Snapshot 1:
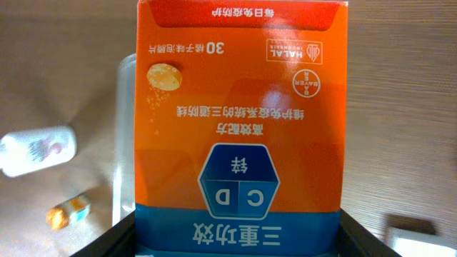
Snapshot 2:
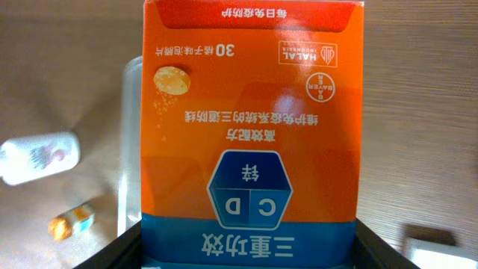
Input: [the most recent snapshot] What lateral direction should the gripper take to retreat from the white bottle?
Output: right
